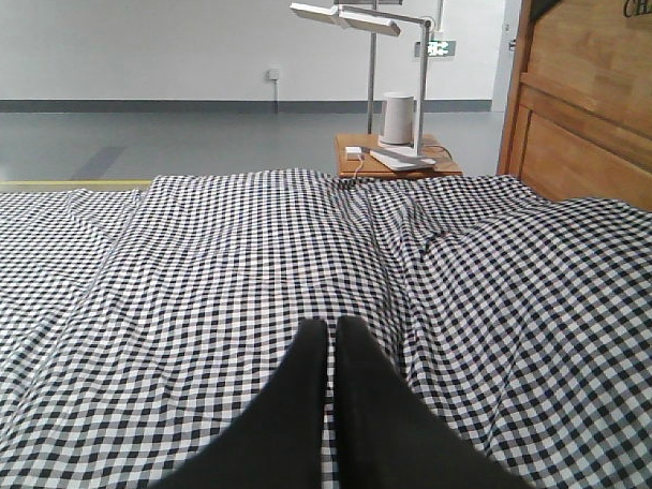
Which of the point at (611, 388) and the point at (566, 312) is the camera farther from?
point at (566, 312)
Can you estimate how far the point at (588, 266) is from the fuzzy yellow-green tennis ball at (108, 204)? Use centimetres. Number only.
Not found.
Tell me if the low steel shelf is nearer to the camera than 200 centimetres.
Not found.
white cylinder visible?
Yes.
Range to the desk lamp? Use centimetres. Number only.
137.0
